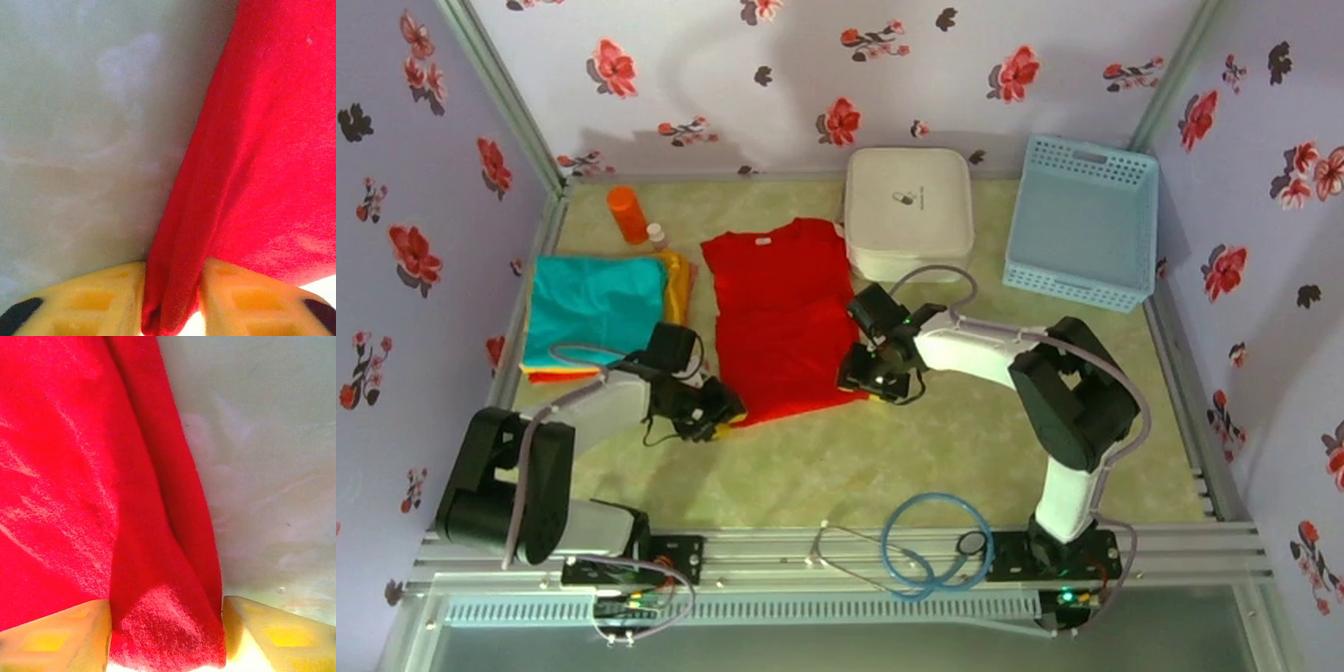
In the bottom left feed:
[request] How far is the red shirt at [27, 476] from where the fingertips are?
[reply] Approximately 0.068 metres.
